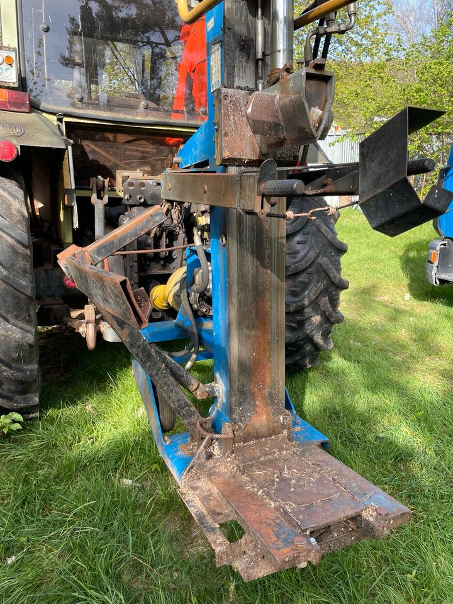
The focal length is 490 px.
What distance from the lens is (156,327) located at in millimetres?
2592

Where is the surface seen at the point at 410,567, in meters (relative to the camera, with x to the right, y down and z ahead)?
(0.70, 1.01, 1.85)

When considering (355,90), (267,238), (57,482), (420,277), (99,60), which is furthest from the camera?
(355,90)

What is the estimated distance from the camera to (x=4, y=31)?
2.63m

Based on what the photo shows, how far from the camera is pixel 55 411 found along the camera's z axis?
281 centimetres

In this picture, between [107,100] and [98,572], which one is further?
[107,100]

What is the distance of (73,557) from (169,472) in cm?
58

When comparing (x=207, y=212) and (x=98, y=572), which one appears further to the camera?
(x=207, y=212)

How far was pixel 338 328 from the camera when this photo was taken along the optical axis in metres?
4.35

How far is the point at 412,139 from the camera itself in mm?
9883

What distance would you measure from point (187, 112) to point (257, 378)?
2.04 meters

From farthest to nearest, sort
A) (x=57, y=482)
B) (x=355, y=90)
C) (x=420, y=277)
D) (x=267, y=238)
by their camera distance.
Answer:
(x=355, y=90)
(x=420, y=277)
(x=57, y=482)
(x=267, y=238)

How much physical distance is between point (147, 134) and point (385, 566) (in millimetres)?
2725

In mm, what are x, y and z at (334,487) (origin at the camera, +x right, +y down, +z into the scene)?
(363, 625, 1641)

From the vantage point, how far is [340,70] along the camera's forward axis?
1248 centimetres

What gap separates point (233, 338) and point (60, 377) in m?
1.88

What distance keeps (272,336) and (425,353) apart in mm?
2411

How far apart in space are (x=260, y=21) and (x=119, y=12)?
1.70m

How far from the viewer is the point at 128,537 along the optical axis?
6.46ft

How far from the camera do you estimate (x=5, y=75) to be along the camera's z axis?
95.5 inches

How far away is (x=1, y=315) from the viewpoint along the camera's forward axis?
7.35 ft

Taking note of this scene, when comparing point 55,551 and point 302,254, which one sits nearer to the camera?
point 55,551

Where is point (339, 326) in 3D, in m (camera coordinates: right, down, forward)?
(1.02, 0.22, 4.41)
